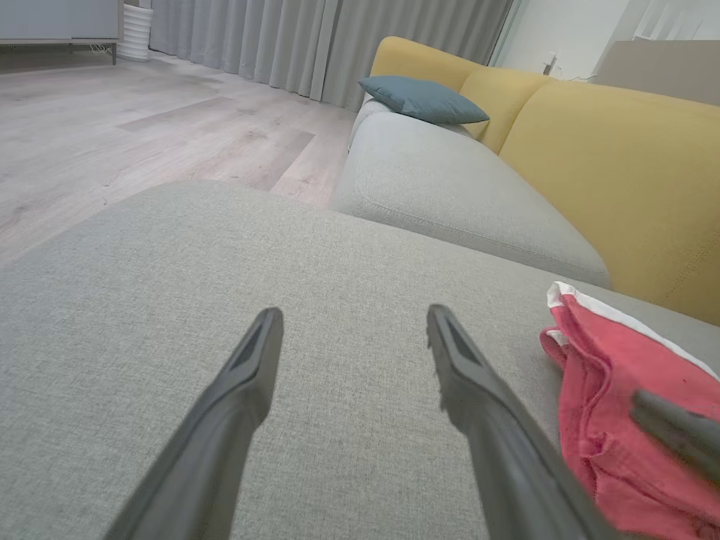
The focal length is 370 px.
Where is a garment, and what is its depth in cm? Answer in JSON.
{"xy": [622, 391], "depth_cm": 22.8}
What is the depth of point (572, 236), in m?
0.780
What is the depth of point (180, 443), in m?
0.064
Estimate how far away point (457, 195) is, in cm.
73.3
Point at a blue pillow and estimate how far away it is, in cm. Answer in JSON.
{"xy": [423, 100], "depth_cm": 160.9}
